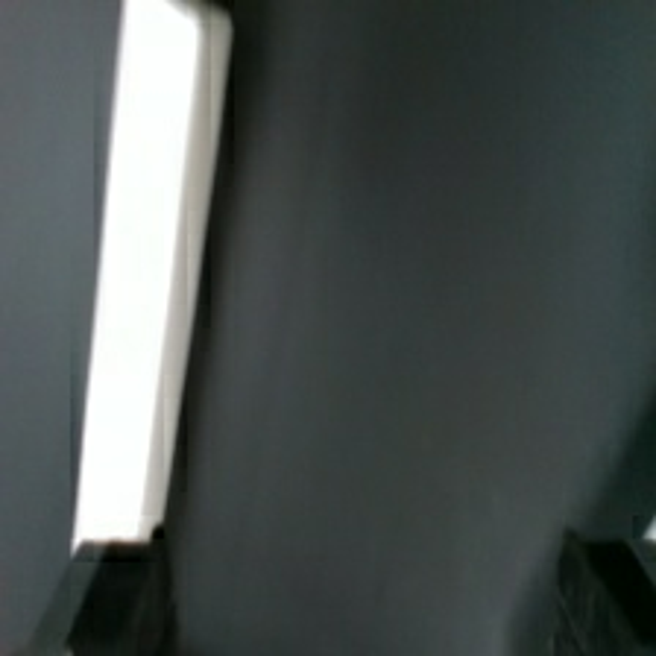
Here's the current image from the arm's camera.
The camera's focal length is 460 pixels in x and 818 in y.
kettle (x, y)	not in view
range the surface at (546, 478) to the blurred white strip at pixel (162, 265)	14.2 centimetres
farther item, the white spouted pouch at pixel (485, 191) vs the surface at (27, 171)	not in this picture
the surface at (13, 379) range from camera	18.3 centimetres
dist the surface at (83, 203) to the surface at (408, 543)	14.1 centimetres
